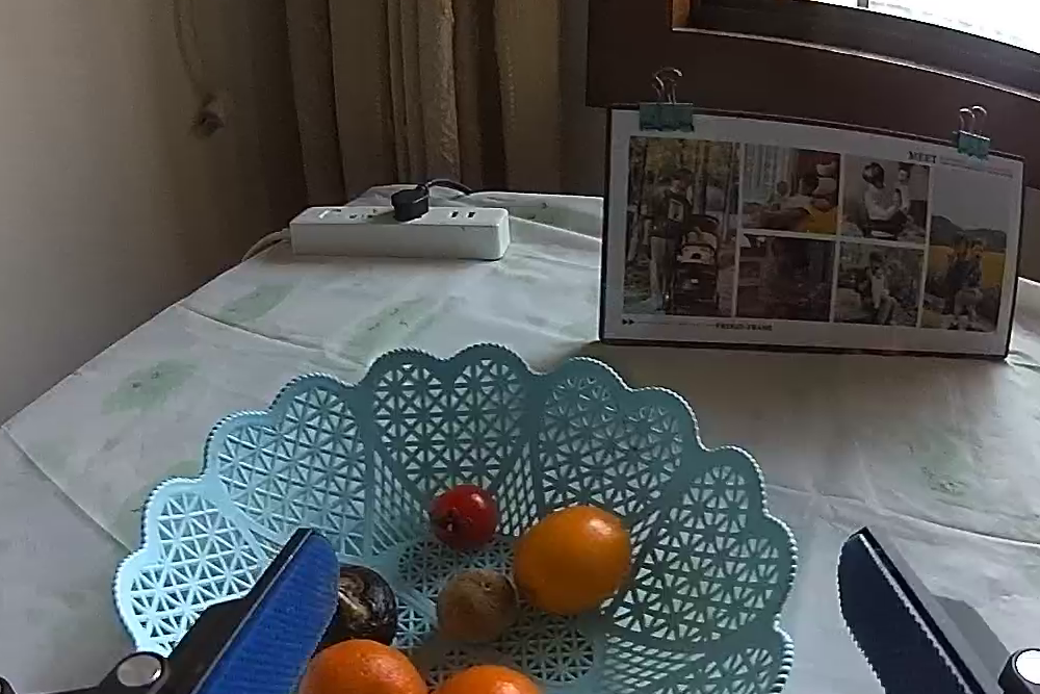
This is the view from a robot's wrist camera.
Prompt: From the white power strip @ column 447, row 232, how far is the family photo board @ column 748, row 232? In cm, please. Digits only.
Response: 23.5

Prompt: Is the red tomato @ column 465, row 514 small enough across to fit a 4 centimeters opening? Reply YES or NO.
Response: YES

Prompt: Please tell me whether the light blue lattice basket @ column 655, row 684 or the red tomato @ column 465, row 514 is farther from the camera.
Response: red tomato

